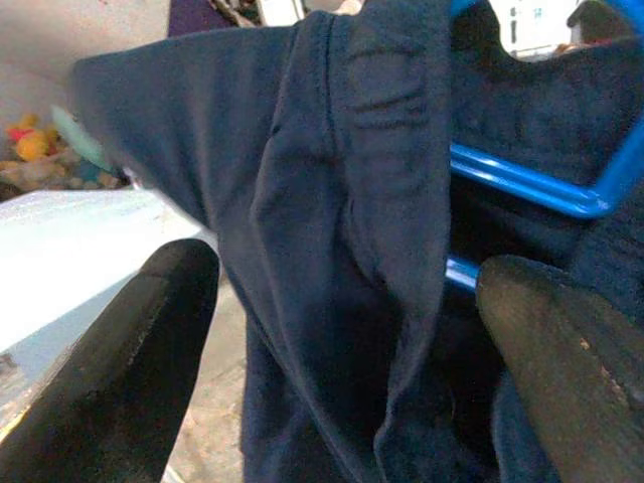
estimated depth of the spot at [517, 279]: 9 centimetres
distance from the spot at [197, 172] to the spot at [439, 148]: 8 centimetres
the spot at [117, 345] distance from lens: 6 centimetres
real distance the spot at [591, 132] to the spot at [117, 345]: 13 centimetres
